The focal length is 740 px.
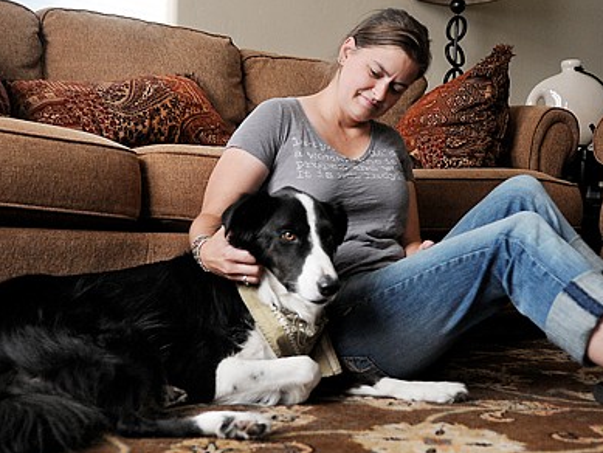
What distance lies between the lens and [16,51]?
2.87 m

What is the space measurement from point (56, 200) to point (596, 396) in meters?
1.38

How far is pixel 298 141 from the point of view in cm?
175

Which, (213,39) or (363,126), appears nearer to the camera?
(363,126)

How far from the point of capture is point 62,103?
262 centimetres

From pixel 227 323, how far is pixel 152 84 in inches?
59.8

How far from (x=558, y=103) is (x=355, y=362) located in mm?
2819

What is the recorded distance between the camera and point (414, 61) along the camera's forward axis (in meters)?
1.75

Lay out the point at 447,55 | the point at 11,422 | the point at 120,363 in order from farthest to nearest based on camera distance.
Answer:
the point at 447,55
the point at 120,363
the point at 11,422

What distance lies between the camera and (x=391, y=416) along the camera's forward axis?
150 centimetres

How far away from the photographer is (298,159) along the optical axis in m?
1.73

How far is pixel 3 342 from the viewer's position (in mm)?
1386

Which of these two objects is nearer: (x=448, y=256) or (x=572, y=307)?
(x=572, y=307)

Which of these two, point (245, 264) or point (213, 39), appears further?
point (213, 39)

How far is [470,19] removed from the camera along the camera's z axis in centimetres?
463

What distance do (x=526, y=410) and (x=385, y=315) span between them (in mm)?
366

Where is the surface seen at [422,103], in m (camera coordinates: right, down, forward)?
(0.51, -0.52, 3.09)

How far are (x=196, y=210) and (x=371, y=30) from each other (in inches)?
28.3

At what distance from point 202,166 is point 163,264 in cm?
56

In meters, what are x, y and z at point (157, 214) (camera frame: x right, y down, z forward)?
(-0.41, -0.03, 2.14)

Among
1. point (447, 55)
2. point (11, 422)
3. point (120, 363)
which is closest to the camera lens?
point (11, 422)

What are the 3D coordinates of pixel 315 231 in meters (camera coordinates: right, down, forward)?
(0.03, 0.01, 1.53)

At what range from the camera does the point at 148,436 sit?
4.29 feet
